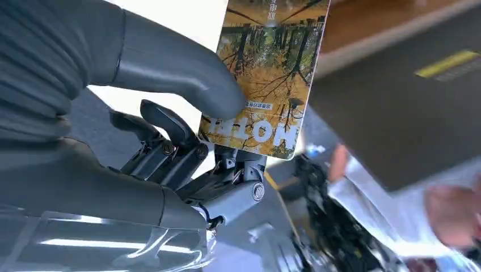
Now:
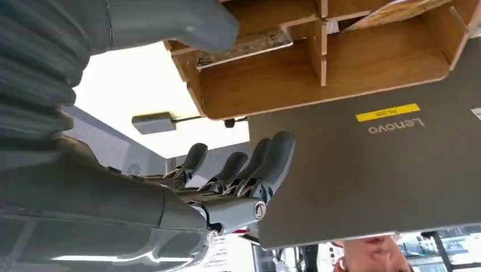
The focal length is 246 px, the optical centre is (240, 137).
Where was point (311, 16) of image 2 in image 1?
out of view
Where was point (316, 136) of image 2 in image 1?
[388, 97]
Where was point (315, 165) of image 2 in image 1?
[403, 116]
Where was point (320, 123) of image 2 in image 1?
[385, 87]
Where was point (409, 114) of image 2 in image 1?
[470, 61]
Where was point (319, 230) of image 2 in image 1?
[448, 160]
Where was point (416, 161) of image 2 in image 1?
out of view
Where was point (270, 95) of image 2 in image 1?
[372, 26]
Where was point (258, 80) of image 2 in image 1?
[352, 21]
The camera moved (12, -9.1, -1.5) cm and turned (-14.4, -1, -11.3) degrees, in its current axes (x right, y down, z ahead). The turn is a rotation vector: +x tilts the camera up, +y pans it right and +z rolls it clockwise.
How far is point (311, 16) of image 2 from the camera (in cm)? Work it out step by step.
Same point in image 1: out of view, so can't triangulate
Estimated depth ≈ 15.7 cm
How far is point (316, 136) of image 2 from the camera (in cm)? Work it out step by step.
Same point in image 1: (388, 97)
Lens distortion: small
Without the rotation = (388, 97) rotated by (14.4, 1, 11.3) degrees = (415, 63)
Parallax in x = 415 − 316 = 99 px
Pixels from centre = 415 − 240 = 175 px
Depth = (focal length × move right − pixels from centre × move ahead) ÷ parallax = (246 × 12 − 175 × (-1.5)) ÷ 99 = (2952 − (-262.5)) ÷ 99 = 3214.5 ÷ 99 = 32.5 cm
